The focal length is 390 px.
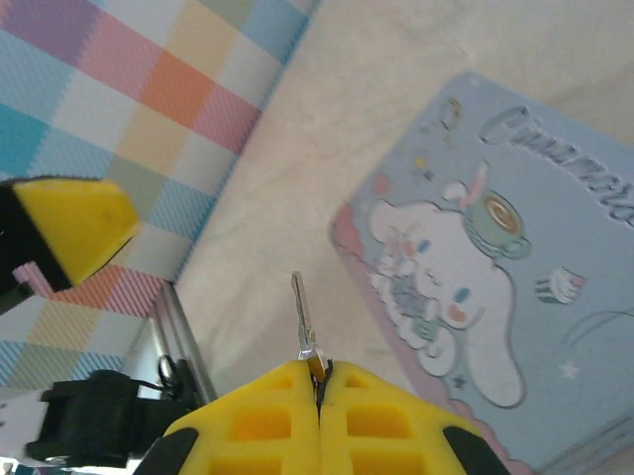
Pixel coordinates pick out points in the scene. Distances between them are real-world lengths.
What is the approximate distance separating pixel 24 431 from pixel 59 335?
0.35 meters

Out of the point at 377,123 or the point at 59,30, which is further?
the point at 59,30

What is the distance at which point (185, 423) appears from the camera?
0.07 meters

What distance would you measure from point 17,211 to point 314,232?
0.26 meters

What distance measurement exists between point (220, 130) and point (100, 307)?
1.217 feet

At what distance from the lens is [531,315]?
14.8 cm

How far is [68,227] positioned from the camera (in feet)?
0.63

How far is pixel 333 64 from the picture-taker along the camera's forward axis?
0.50 m

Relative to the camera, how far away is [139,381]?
1.387 ft

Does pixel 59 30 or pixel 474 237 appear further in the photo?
pixel 59 30

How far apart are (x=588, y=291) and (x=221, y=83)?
2.039 feet

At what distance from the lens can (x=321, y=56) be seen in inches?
21.02

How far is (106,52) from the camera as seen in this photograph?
0.55 metres

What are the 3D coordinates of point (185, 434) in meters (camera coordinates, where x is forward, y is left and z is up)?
(0.062, 0.020, -0.032)

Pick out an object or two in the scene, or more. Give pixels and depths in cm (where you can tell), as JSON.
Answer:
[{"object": "tin", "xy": [495, 268], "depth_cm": 16.5}, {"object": "small silver key", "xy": [302, 317]}]

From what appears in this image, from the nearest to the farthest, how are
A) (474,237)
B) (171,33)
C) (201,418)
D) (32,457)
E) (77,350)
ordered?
1. (201,418)
2. (474,237)
3. (32,457)
4. (171,33)
5. (77,350)

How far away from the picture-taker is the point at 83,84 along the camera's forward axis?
0.55 m

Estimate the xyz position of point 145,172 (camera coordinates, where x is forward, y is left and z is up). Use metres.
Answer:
(0.628, 0.271, 0.107)
